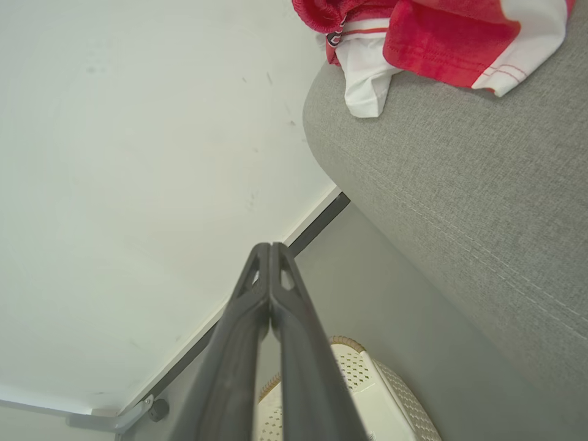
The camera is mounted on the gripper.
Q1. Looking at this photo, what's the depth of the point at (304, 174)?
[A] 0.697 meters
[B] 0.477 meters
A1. [A] 0.697 meters

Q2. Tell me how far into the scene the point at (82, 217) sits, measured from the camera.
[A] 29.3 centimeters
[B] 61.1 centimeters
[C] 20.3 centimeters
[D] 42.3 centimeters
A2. [B] 61.1 centimeters

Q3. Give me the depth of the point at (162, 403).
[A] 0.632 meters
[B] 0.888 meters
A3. [B] 0.888 meters

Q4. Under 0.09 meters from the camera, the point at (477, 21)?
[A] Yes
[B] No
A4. [B] No

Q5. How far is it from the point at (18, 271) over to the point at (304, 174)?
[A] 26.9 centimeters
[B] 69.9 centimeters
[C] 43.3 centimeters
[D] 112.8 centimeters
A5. [B] 69.9 centimeters

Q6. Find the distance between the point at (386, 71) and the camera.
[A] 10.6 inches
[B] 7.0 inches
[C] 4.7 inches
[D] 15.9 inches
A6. [A] 10.6 inches

